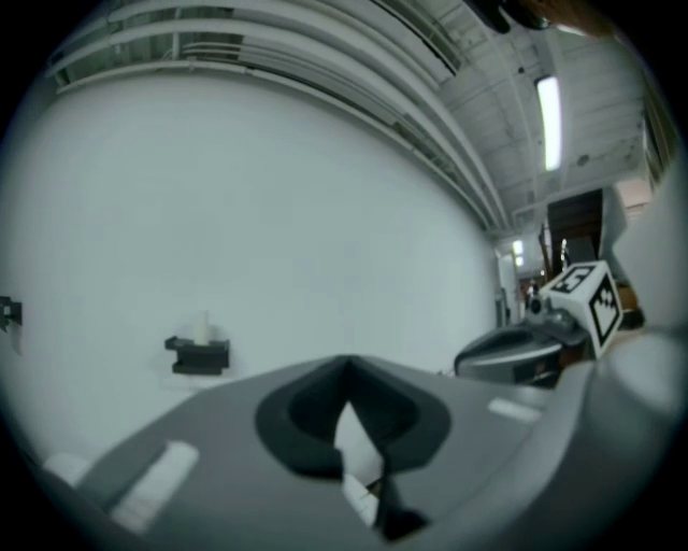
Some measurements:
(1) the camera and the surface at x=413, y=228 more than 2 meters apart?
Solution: no
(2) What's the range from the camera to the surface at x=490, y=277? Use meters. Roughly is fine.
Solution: 2.39 meters
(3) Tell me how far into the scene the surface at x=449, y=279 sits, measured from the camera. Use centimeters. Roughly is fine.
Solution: 127 centimeters
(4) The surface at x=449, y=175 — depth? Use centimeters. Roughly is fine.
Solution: 157 centimeters
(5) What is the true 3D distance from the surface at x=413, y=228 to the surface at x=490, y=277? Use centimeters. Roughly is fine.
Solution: 258 centimeters
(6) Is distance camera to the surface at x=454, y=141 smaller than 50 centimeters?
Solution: no
